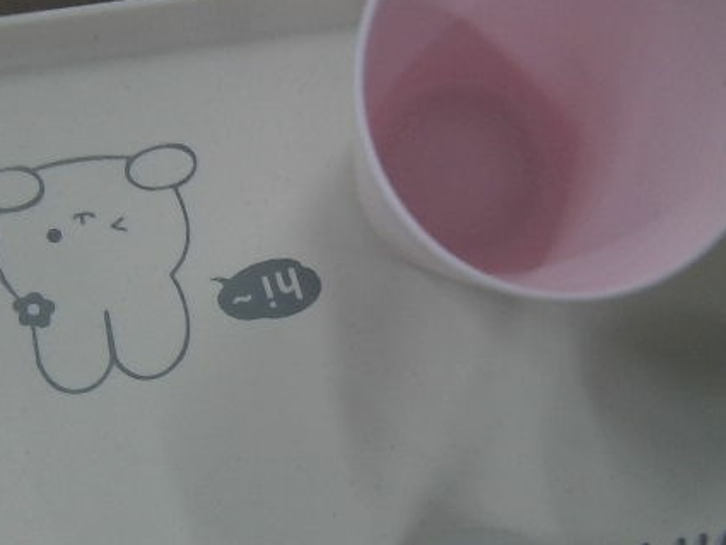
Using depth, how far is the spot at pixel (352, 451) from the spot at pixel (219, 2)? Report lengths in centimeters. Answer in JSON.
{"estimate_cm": 12.6}
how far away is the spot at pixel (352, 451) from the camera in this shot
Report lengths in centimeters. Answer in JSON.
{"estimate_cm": 21.5}
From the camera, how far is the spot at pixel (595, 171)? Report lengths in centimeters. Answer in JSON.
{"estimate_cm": 20.2}
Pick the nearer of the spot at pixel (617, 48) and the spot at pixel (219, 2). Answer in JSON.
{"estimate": "spot at pixel (617, 48)"}
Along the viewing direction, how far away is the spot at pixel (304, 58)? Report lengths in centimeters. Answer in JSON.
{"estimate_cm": 22.2}
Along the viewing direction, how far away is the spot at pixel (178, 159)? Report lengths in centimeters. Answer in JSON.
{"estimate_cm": 21.6}
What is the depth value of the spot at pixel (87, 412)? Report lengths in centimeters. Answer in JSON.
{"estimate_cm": 20.7}
